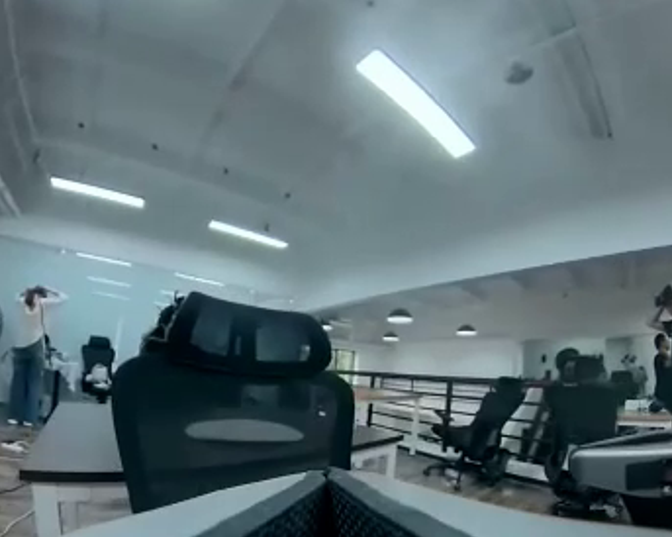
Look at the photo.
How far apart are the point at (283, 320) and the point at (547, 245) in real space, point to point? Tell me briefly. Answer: Approximately 287 cm.
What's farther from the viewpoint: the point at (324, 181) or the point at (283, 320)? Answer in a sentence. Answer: It would be the point at (324, 181).
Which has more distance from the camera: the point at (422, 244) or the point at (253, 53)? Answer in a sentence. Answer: That's the point at (422, 244).
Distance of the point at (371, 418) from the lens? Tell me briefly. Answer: Around 351 cm.
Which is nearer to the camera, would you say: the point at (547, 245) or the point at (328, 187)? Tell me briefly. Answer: Going with the point at (547, 245).
